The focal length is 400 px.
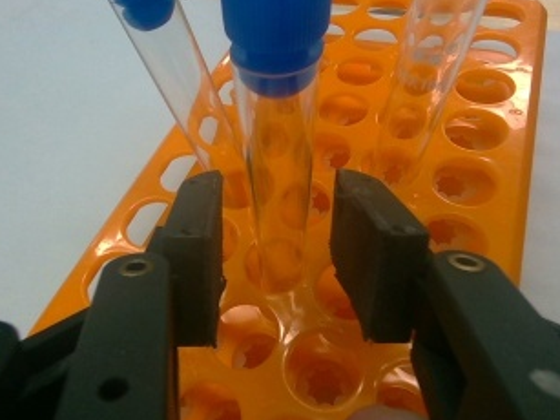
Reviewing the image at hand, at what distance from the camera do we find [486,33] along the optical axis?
16.7 centimetres

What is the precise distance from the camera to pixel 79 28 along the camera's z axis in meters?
0.306

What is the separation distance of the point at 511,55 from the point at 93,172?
0.671 ft

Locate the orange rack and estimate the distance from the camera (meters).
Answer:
[493,161], 0.130 meters

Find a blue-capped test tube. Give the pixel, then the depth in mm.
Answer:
(276, 126), 62 mm

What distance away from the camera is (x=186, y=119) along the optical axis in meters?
0.103

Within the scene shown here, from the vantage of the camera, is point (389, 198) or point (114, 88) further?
point (114, 88)

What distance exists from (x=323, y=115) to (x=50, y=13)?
1.006ft

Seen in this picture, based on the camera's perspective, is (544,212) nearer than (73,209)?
Yes

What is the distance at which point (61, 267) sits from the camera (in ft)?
0.596

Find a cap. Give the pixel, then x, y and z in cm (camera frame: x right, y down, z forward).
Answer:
(278, 26), at (0.0, -2.2, 4.8)

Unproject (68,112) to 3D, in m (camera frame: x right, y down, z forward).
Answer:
(-0.138, -0.064, 0.247)

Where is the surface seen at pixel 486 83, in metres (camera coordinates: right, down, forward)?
(0.076, -0.047, 0.151)

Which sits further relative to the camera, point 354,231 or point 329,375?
point 329,375

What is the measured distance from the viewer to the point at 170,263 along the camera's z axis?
7.0cm

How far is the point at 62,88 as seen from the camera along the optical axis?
262mm

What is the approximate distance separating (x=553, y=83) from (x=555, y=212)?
83mm

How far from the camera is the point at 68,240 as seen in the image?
0.624 ft

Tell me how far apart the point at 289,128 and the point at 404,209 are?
32 mm

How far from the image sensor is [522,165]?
0.420 feet
